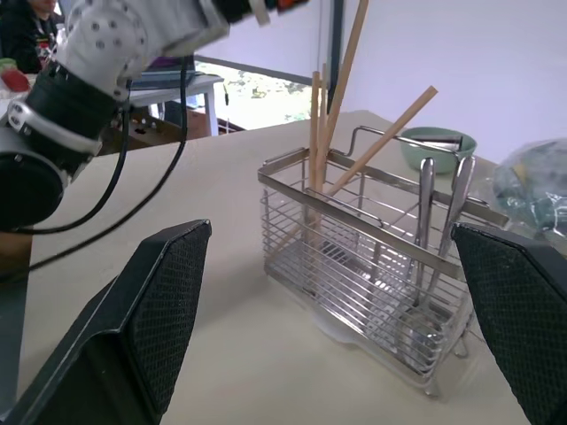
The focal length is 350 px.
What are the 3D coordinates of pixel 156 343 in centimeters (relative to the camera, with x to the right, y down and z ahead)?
(-2.3, 2.5, 6.6)

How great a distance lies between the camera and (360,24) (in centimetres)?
25.6

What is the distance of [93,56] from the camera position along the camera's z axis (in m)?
0.23

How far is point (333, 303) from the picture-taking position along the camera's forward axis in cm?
34.5

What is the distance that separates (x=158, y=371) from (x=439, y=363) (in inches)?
11.45

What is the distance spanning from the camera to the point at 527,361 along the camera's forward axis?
0.07 metres

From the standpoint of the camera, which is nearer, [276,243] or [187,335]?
[187,335]

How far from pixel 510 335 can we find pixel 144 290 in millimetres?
77

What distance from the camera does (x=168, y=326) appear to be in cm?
7.1

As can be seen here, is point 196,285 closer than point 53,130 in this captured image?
Yes

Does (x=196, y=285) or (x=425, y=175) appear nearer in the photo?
(x=196, y=285)

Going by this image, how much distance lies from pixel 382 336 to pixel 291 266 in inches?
4.92

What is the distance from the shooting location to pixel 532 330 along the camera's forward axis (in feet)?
0.23

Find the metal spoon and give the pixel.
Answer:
[426,213]

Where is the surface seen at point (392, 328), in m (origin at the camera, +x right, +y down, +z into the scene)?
(0.100, 0.102, 0.304)

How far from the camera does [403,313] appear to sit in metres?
0.28

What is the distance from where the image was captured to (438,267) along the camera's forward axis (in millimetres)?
226
